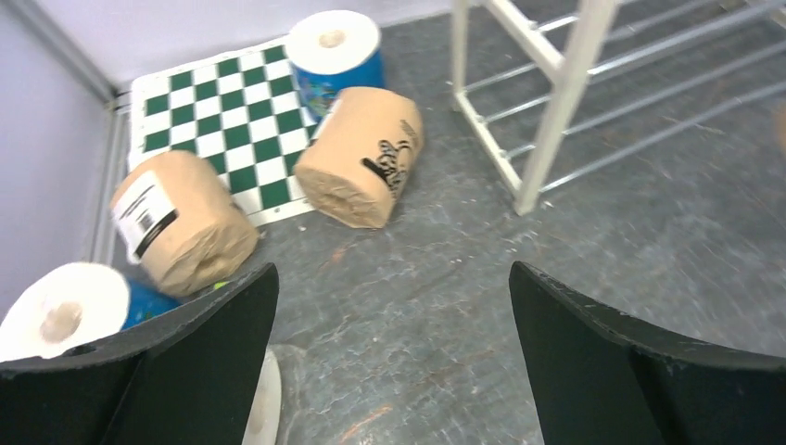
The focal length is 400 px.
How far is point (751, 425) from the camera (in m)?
0.053
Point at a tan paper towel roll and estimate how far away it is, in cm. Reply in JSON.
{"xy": [353, 169], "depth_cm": 38.3}
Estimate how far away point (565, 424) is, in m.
0.102
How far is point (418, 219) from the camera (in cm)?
46.3
